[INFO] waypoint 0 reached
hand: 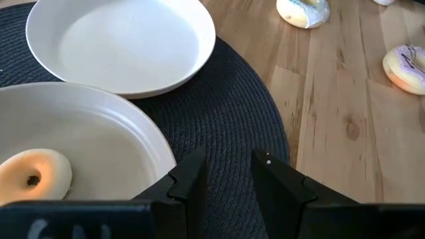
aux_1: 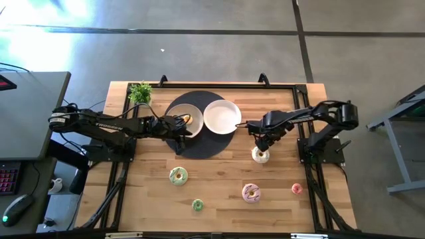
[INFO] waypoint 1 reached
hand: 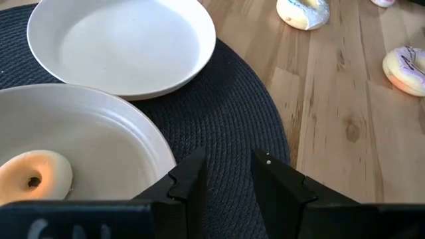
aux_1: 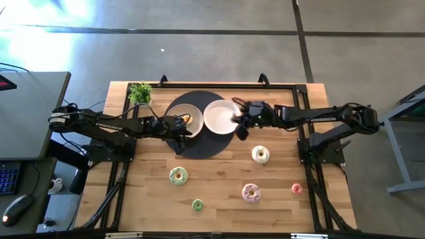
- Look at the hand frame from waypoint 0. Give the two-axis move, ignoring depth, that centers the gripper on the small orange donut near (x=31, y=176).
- left 140 mm and down 33 mm
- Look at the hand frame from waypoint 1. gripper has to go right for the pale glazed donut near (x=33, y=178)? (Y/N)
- N
